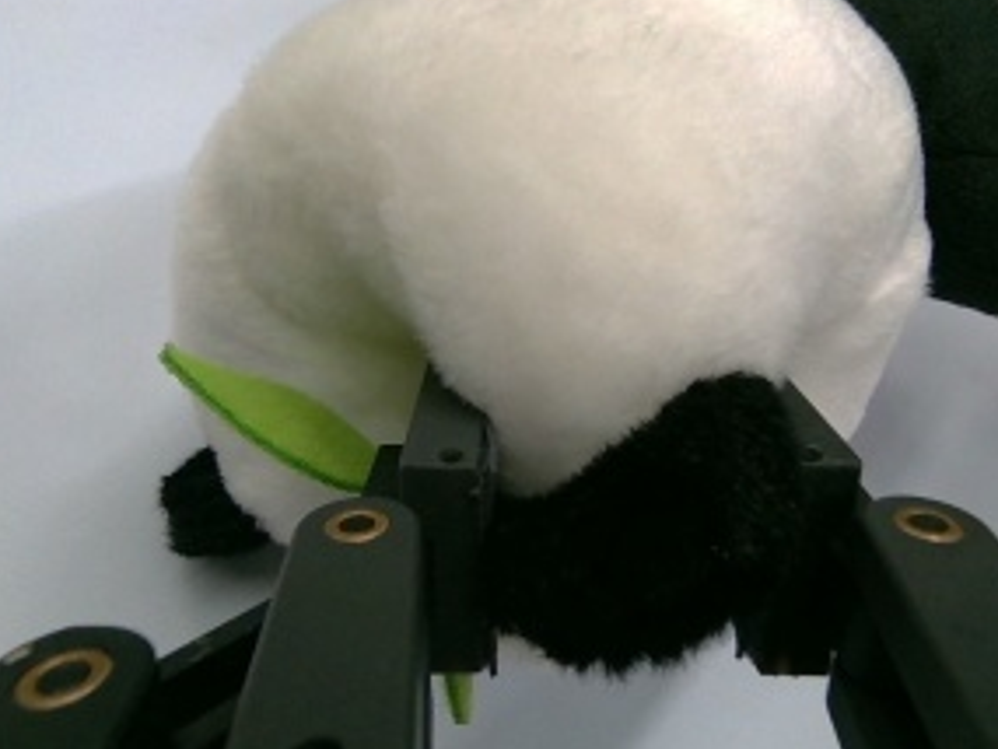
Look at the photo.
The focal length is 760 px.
Q1. Would you mind estimating how wide the black ear located at (x=628, y=558) is (metres)? Digits only.
A1. 0.022

Q2. Can u tell how long the black ear located at (x=628, y=558) is
Use metres. Digits only.
A2. 0.037

Q3. Give me the depth of the black ear located at (x=628, y=558). Use metres. Digits only.
A3. 0.079

